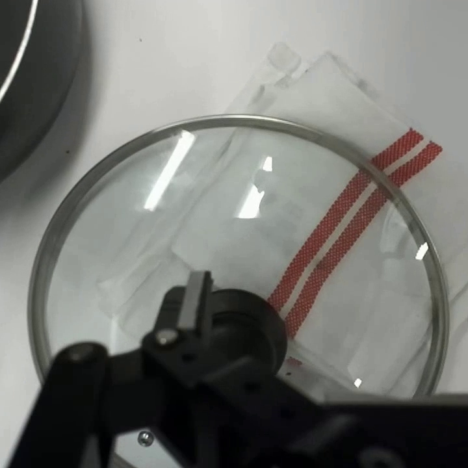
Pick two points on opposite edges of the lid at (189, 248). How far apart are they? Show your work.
Real span ≈ 23.3 cm
Opposite edges: (43, 236), (440, 271)
Span in pixels = √((440 − 43)² + (271 − 236)²) = 399 px
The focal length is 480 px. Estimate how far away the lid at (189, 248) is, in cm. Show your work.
Distance = focal length × real span / span in pixels = 480 × 23.3 / 399 = 28.0 cm
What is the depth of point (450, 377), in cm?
29.2
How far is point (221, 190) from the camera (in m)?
0.262
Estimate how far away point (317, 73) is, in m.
0.258
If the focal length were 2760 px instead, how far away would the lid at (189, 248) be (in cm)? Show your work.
Distance = focal length × real span / span in pixels = 2760 × 23.3 / 399 = 161.2 cm
